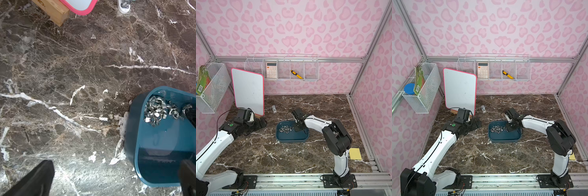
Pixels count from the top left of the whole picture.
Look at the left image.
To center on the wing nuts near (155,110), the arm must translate right.
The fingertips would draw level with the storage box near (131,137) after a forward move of 4.5 inches.
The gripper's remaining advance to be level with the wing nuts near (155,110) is 7.3 inches.
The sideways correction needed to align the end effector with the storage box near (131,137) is 1.1 inches right.
